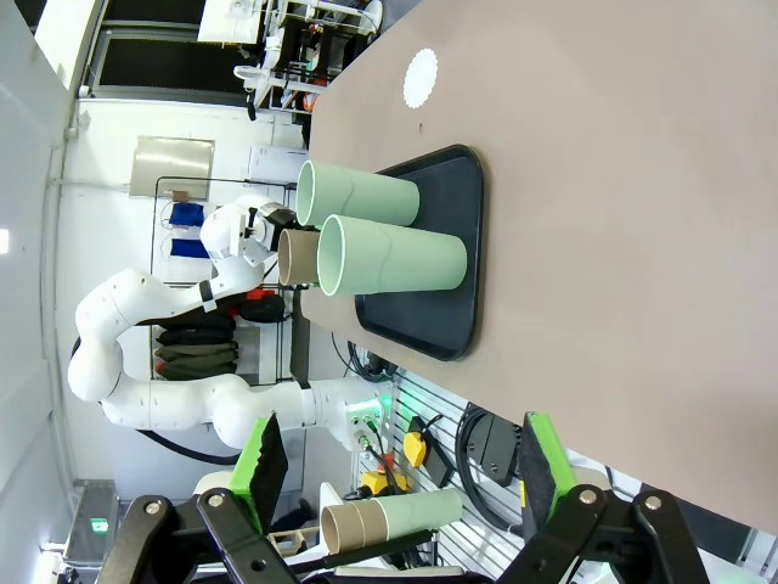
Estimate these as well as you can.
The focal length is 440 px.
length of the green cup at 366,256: 6.8 in
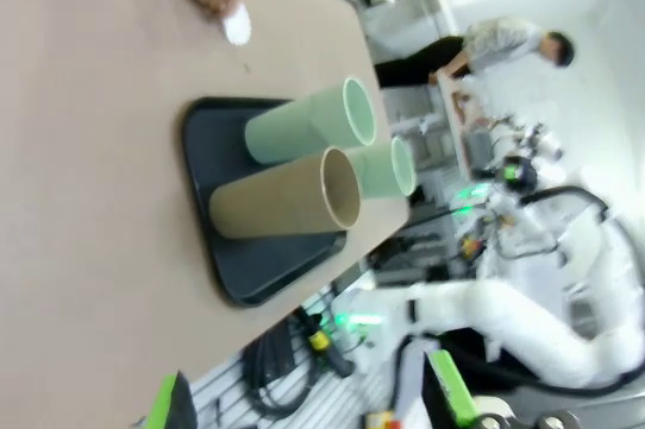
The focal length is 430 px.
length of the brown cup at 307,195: 6.5 in
